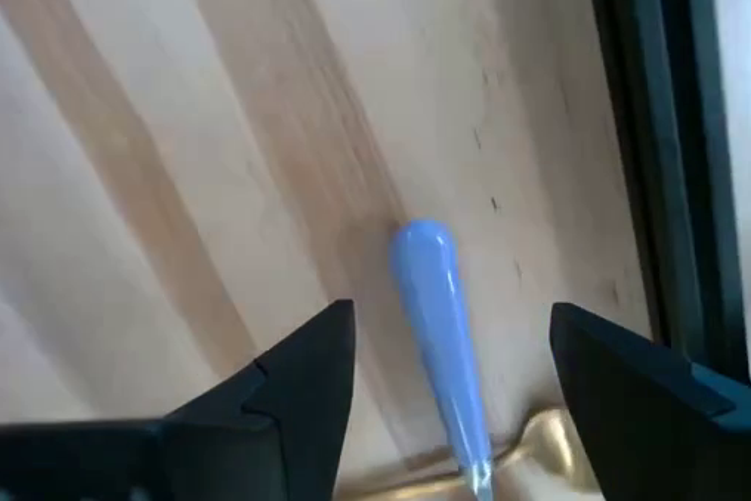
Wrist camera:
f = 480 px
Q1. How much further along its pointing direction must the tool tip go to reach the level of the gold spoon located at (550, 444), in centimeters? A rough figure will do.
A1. 4 centimeters

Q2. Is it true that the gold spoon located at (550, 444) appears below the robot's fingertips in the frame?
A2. Yes

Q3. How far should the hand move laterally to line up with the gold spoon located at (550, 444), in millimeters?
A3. Right by 38 millimeters

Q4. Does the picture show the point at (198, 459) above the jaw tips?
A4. No

